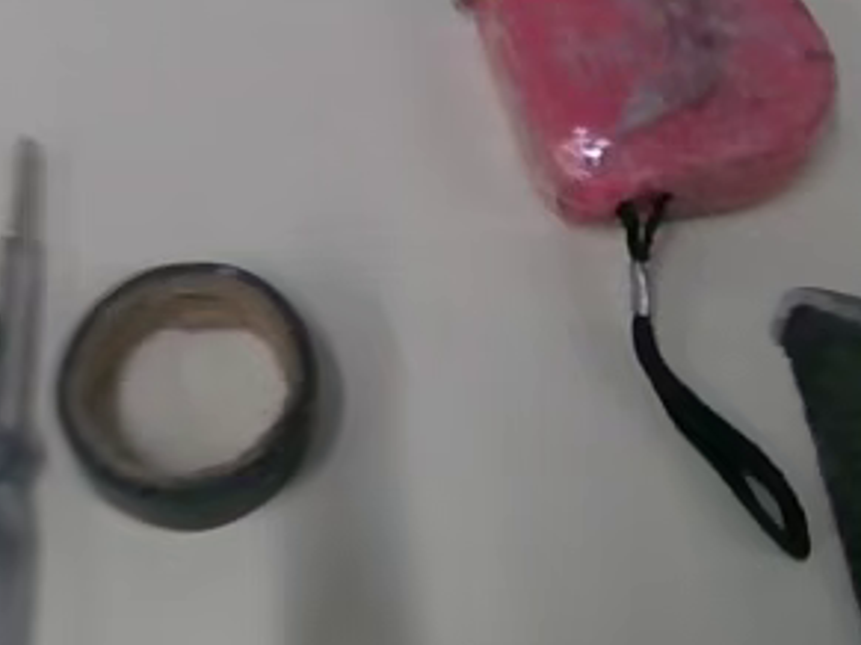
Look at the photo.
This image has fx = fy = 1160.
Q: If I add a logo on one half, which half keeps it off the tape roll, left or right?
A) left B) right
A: B
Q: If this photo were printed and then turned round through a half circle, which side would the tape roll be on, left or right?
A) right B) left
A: A
